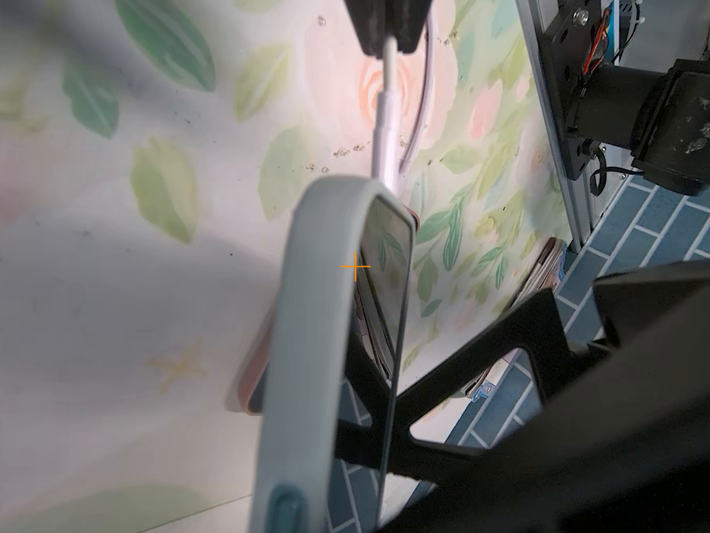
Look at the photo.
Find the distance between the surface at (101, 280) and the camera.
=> About 6.2 in.
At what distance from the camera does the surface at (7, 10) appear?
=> 4.3 in, roughly.
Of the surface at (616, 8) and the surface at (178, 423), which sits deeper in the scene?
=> The surface at (616, 8) is the more distant one.
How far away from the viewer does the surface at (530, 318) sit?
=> That's 4.0 in.
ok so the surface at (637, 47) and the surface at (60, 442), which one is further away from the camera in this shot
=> The surface at (637, 47) sits farther back.
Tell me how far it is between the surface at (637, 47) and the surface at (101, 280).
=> Close to 20.9 in.
